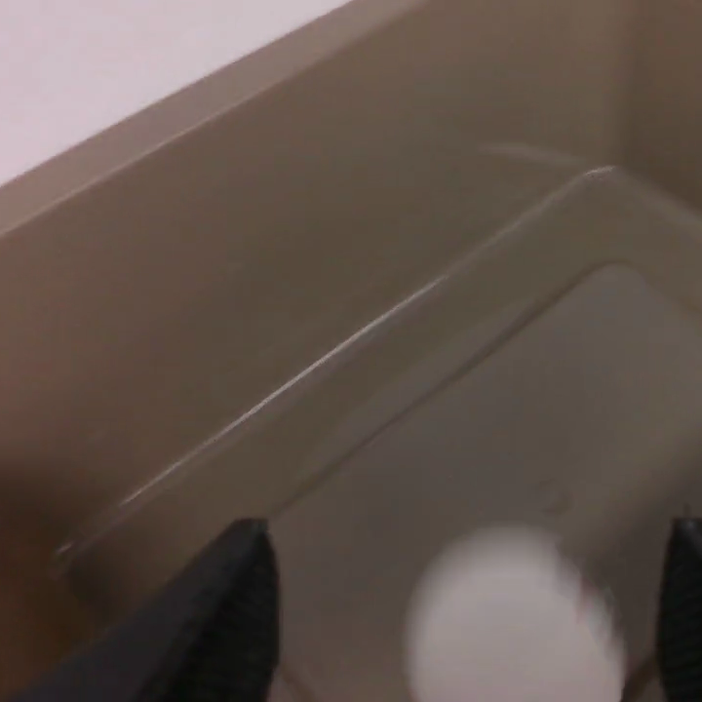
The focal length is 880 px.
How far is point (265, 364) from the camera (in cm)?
26.6
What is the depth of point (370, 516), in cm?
24.8
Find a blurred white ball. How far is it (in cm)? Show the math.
Location: (509, 614)
Edge pixels: (408, 613), (612, 613)
Size in pixels = 612 - 408 = 204 px
Real size: about 5.3 cm
Depth = focal length * real size / size in pixels = 880 * 5.3 / 204 = 22.9 cm
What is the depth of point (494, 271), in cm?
30.1
